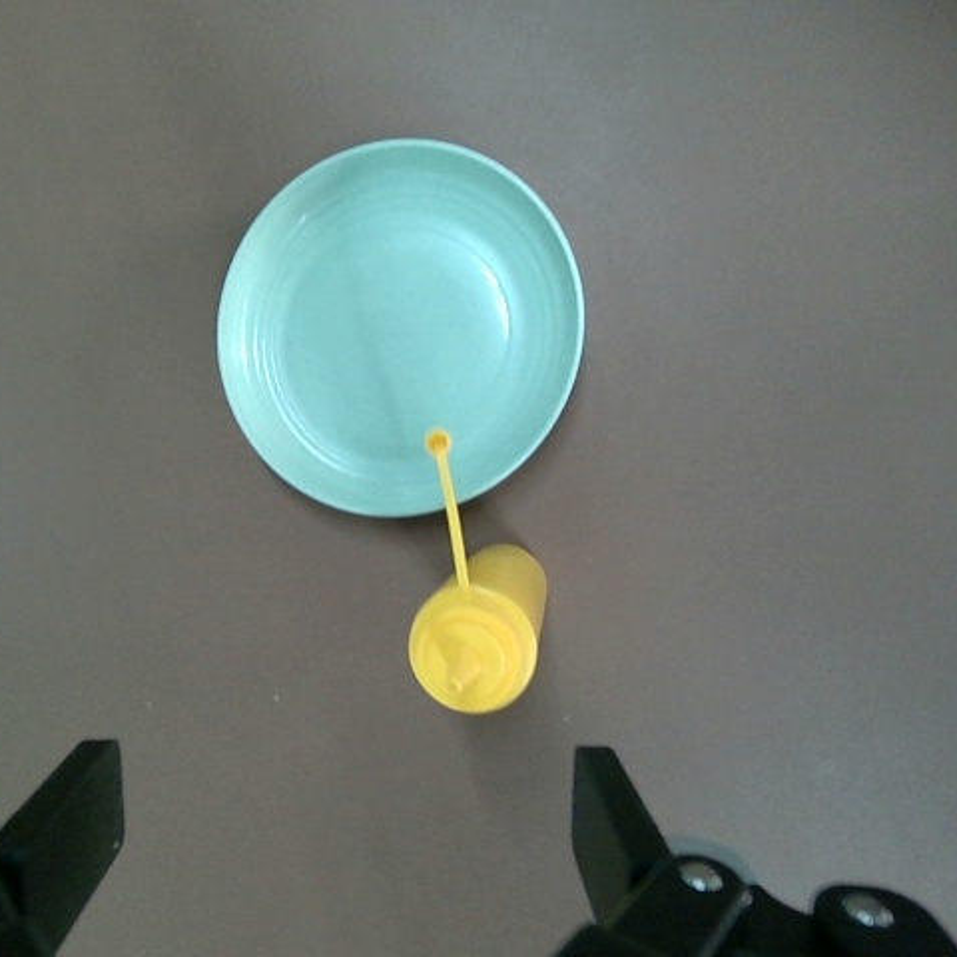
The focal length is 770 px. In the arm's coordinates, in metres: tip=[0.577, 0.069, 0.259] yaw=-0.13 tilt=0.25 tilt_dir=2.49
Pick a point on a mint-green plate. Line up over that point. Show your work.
Mint-green plate: pixel (403, 300)
Where the gripper would land: (441, 651)
Gap right in the picture: about -0.043 m
Gap up in the picture: about 0.162 m
Picture right, in the arm's axes = (cos(yaw), sin(yaw)) = (cos(-0.13), sin(-0.13)) = (0.992, -0.130)
Picture up, in the arm's axes = (-sin(yaw), cos(yaw)) = (0.130, 0.992)
Move = gap right * picture right + gap up * picture up = -0.043 * (0.992, -0.130) + 0.162 * (0.130, 0.992) = (-0.022, 0.166) m
Target = tip + move = (0.577, 0.069) + (-0.022, 0.166) = (0.555, 0.235) m
Length of the move = sqrt((-0.022)^2 + 0.166^2) = 0.167 m
Lined up before the move (within 0.02 m)? 0.167 >= 0.02, so no
